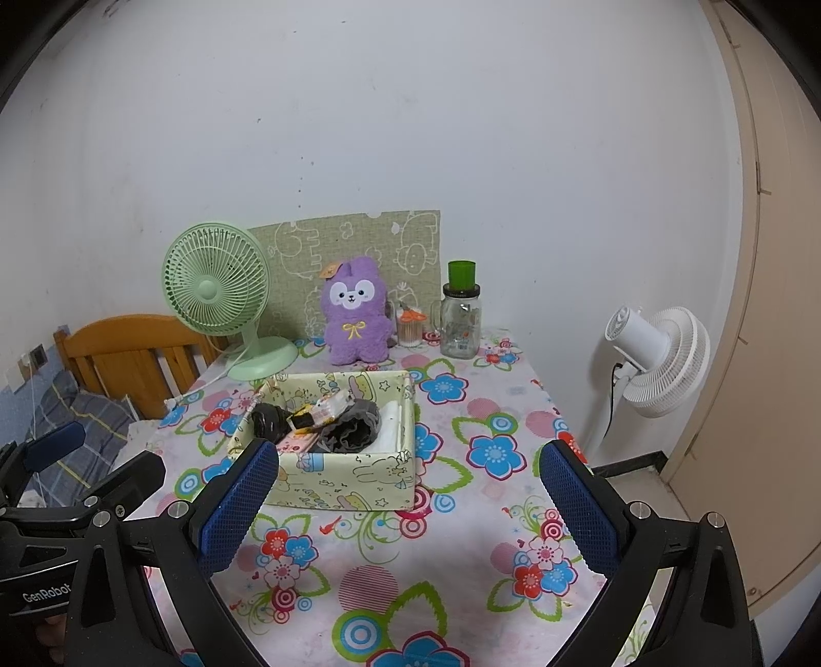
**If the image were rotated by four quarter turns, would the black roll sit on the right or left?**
left

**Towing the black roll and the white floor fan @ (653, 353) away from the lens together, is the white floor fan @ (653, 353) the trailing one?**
no

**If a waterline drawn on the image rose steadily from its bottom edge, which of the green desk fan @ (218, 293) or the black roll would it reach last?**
the green desk fan

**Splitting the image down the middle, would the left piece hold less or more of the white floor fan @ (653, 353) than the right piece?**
less

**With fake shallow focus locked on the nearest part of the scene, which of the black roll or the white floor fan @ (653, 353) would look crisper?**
the black roll

